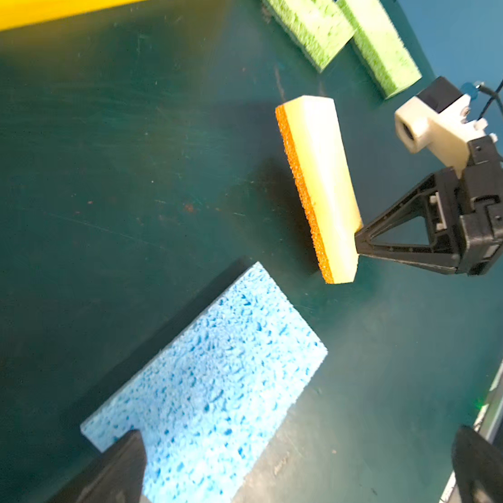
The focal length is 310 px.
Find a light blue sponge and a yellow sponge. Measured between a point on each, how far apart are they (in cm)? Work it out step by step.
Light blue sponge: at (208, 389), depth ≈ 16.3 cm
Yellow sponge: at (322, 176), depth ≈ 20.6 cm
Offset across the image ≈ 13.3 cm
Depth offset = 20.6 − 16.3 = 4.3 cm
Total distance = √(offset across the image² + depth offset²) = √(13.3² + 4.3²) = 14.0 cm
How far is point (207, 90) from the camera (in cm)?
22.9
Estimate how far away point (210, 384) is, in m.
0.16
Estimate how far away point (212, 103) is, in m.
0.23
